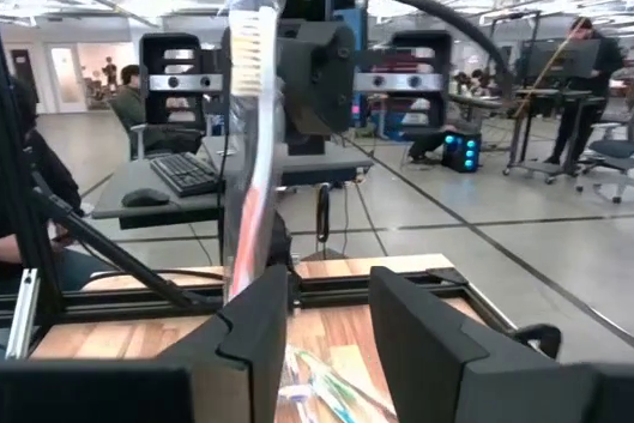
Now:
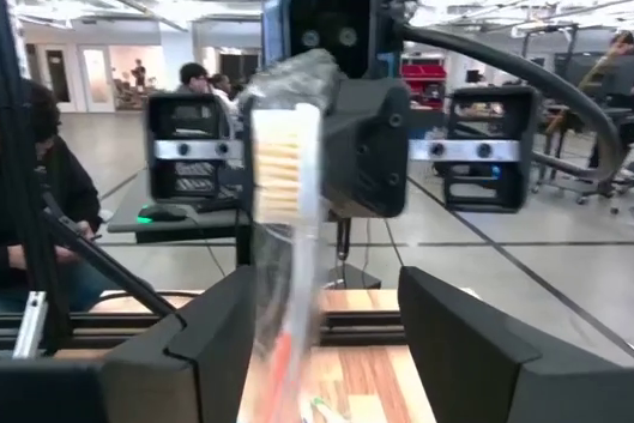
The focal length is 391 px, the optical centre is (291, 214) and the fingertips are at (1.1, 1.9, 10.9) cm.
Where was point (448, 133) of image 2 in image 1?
[388, 70]
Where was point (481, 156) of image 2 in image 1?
[412, 86]
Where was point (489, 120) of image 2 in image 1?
[422, 61]
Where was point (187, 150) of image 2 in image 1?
[176, 83]
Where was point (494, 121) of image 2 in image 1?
[425, 62]
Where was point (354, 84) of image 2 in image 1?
[310, 24]
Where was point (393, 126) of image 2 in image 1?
[341, 57]
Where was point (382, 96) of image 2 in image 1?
[332, 31]
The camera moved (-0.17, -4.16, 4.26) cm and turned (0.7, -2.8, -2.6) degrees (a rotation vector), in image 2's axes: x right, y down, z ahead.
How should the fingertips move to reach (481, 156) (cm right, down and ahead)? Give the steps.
In image 1: (412, 86)
Lens distortion: small
With the camera's turn undone = (412, 86) rotated by (-0.7, 2.8, 2.6) degrees = (438, 95)
Disparity in y = 95 - 156 = -61 px
Pixels from centre = 95 - 214 = -119 px
Depth = (focal length × move down - pixels from centre × move ahead) / disparity = (391 × (-4.16) - (-119) × 4.26) / (-61) = (-1626.56 - (-506.94)) / (-61) = -1119.62 / (-61) = 18.4 cm
Right of the camera = (x - centre x) × depth / focal length = (481 - 291) × 18.4 / 391 = 8.9 cm
Down from the camera = (y - centre y) × depth / focal length = (156 - 214) × 18.4 / 391 = -2.7 cm
From the fingertips = (right, down, depth) - fingertips = (8.9, -2.7, 18.4) - (1.1, 1.9, 10.9) = (7.8, -4.6, 7.5) cm
If I closed now, would that point be between the fingertips? no
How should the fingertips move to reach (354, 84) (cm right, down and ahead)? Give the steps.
In image 1: (310, 24)
Lens distortion: small
With the camera's turn undone = (310, 24) rotated by (-0.7, 2.8, 2.6) degrees = (338, 31)
Disparity in y = 31 - 84 = -53 px
Pixels from centre = 31 - 214 = -183 px
Depth = (focal length × move down - pixels from centre × move ahead) / disparity = (391 × (-4.16) - (-183) × 4.26) / (-53) = (-1626.56 - (-779.58)) / (-53) = -846.98 / (-53) = 16.0 cm
Right of the camera = (x - centre x) × depth / focal length = (354 - 291) × 16.0 / 391 = 2.6 cm
Down from the camera = (y - centre y) × depth / focal length = (84 - 214) × 16.0 / 391 = -5.3 cm
From the fingertips = (right, down, depth) - fingertips = (2.6, -5.3, 16.0) - (1.1, 1.9, 10.9) = (1.5, -7.2, 5.1) cm
If I closed now, would that point be between the fingertips? no
